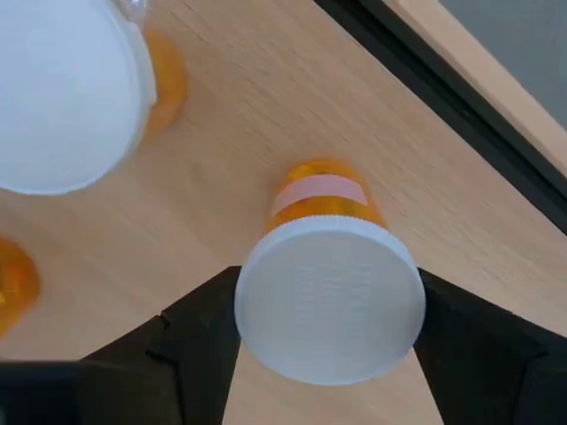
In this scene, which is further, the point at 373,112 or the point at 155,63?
the point at 373,112

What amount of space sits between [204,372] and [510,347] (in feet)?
0.17

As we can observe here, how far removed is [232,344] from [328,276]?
0.03m

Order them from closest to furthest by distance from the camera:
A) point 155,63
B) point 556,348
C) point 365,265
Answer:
point 556,348 → point 365,265 → point 155,63

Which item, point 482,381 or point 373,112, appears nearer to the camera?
point 482,381

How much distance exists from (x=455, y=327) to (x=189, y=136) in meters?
0.11

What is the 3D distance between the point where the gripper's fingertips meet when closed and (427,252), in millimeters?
77

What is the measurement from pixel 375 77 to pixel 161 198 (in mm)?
96

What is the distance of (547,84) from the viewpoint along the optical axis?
0.63 metres

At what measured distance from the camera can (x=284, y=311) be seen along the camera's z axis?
8.7 cm

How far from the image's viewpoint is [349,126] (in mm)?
149

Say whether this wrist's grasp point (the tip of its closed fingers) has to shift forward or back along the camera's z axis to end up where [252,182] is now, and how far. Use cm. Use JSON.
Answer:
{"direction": "forward", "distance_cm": 4.6}

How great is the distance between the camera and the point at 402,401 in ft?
0.64

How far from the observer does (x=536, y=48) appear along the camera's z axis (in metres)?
0.61

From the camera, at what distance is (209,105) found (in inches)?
5.70

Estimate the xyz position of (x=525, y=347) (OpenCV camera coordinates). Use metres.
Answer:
(0.039, 0.022, 0.060)

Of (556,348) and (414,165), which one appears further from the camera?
(414,165)

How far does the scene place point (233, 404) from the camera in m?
0.19

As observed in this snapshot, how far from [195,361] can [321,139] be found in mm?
105

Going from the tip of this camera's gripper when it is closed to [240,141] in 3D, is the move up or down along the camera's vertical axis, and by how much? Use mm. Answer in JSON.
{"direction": "up", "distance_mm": 47}

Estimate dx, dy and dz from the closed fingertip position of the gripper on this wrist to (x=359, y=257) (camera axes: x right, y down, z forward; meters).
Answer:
(0.004, -0.010, -0.026)

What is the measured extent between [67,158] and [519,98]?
0.628 feet

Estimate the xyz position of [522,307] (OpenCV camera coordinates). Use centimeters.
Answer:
(11.5, 4.6, 17.8)

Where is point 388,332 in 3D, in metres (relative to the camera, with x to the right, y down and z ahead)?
(0.024, 0.028, 0.088)

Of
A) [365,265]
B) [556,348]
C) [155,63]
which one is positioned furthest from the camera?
[155,63]

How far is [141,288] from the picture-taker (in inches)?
6.63

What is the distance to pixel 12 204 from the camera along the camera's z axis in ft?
0.51
